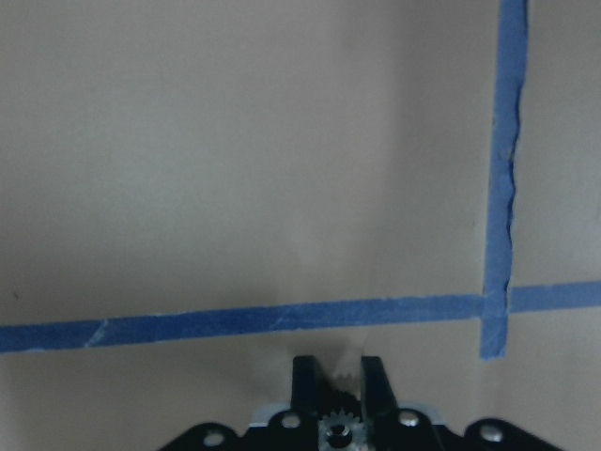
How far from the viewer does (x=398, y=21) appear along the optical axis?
0.433 ft

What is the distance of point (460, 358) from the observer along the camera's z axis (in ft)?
0.527

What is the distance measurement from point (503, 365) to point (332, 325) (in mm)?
67

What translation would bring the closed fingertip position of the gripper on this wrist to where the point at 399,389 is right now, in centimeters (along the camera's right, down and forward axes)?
(2.3, 0.3, 0.1)

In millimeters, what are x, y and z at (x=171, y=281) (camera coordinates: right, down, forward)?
(-44, 18, 146)

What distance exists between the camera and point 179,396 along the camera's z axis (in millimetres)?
156

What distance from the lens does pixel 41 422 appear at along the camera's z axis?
0.507 feet

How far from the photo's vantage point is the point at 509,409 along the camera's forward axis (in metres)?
0.167

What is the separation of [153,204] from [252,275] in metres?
0.040

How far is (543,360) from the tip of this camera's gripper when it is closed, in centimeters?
7.8

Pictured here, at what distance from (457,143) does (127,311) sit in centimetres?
12.3

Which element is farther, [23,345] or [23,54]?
[23,345]

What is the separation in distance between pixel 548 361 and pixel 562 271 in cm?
3.6

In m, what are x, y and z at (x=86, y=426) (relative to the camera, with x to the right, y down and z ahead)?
(-0.078, 0.072, 0.156)

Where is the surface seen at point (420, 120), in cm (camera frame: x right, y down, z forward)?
(3.8, -3.4, 13.9)

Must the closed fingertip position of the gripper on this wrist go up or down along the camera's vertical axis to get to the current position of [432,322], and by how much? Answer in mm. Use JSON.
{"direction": "up", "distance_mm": 23}

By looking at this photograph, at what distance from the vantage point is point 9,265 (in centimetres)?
14.1

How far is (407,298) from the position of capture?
0.503 ft

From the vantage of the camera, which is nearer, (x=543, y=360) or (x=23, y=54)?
(x=23, y=54)

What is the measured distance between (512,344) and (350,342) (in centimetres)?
6.0

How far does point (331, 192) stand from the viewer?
0.143m

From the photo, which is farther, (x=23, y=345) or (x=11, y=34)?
(x=23, y=345)

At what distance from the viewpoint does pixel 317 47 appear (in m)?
0.132

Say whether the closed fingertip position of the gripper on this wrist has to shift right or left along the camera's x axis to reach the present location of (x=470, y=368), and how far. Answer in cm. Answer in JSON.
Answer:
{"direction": "right", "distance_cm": 5.0}

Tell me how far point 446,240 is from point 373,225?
0.086 ft
